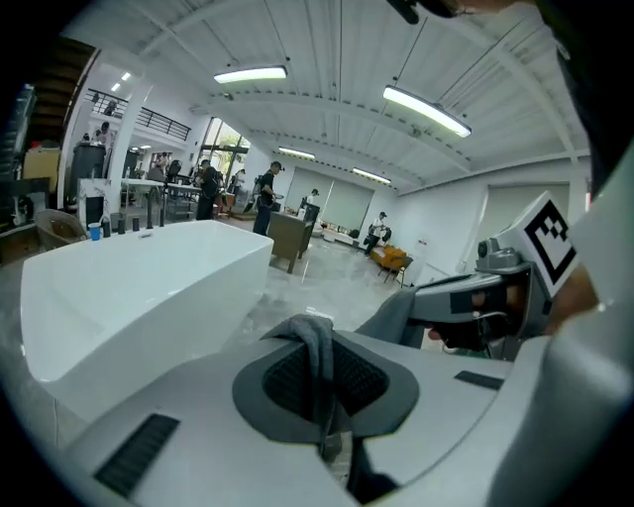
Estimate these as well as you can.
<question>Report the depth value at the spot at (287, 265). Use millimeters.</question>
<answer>2293</answer>
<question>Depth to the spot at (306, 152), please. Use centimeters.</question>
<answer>389.6</answer>
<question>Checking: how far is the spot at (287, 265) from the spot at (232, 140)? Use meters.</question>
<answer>5.052</answer>
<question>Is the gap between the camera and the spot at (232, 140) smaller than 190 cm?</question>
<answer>Nope.</answer>
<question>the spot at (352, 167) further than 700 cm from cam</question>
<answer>Nope.</answer>
